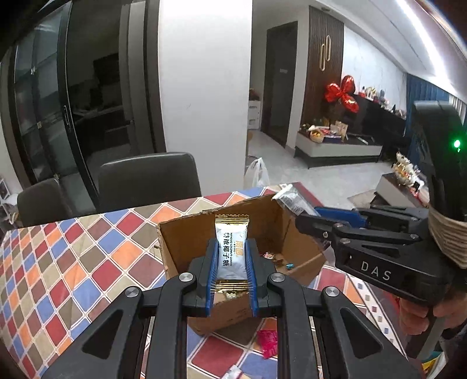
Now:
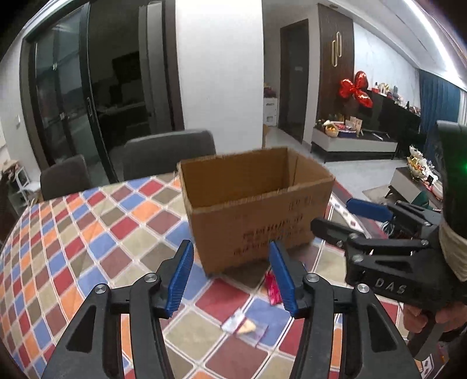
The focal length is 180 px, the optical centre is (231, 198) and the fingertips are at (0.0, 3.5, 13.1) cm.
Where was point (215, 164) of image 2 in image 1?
[199, 219]
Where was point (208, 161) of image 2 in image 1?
[189, 218]
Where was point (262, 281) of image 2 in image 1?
[254, 337]
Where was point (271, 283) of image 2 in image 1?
[264, 340]
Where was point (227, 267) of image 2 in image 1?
[217, 328]
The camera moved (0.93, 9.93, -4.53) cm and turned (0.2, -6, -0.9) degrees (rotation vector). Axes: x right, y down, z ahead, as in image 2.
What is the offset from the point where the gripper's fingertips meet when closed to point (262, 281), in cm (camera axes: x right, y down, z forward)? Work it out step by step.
Match in image 1: (254, 337)
Lens distortion: too large to triangulate
Depth by eye ≈ 27.9 cm
Right of the camera ≈ 5.3 cm
Down from the camera ≈ 14.1 cm
Offset = (right, down, depth) − fingertips = (5.3, 14.1, 27.9) − (0.0, 3.5, 13.1) = (5.3, 10.6, 14.8) cm
Would closing now pinch that exact spot? no
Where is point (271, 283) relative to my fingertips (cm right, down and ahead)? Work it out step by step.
Match in image 1: (264, 340)
Lens distortion: too large to triangulate
Depth by eye ≈ 26.5 cm
Right of the camera ≈ 6.5 cm
Down from the camera ≈ 14.0 cm
Offset = (right, down, depth) − fingertips = (6.5, 14.0, 26.5) − (0.0, 3.5, 13.1) = (6.5, 10.5, 13.4) cm
Would closing now pinch that exact spot? no
